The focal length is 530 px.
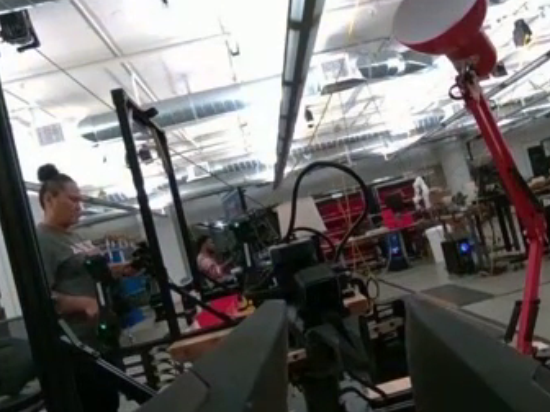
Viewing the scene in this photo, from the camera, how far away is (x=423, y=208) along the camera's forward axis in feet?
17.76

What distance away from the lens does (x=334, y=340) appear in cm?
59.2

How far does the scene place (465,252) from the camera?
5229mm

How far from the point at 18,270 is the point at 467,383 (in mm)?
757

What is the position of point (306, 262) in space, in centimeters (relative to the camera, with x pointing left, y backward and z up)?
(-4.1, -66.1, -7.1)

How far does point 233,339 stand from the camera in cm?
8.3

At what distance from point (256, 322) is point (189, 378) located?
2.2 cm

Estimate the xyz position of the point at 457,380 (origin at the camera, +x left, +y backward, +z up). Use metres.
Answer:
(-0.028, -0.077, -0.026)

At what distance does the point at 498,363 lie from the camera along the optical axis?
73 millimetres

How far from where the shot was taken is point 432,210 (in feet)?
17.74

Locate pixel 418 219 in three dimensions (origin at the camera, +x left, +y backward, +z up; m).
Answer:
(-1.482, -5.409, -0.145)

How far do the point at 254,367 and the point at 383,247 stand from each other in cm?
557.6

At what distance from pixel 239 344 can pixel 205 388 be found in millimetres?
14

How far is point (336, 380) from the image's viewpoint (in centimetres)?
76.4

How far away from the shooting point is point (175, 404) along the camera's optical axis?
0.06 meters

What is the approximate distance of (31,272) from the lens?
73.4cm
